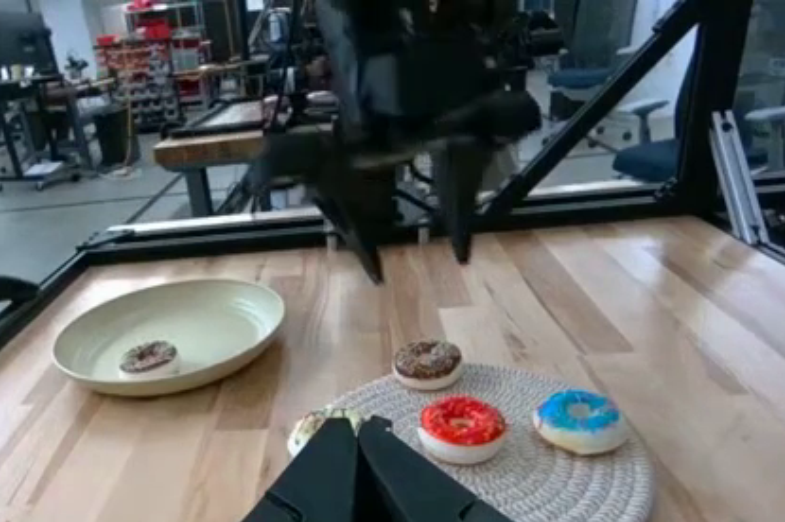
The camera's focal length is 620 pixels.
The depth of the blue mini donut at pixel (575, 418) is 353 mm.
The z-distance from the camera to the red mini donut at pixel (462, 422) is 363 mm.
With respect to the gripper tips, the lateral displacement of the blue mini donut at pixel (575, 418) is 146 mm right.
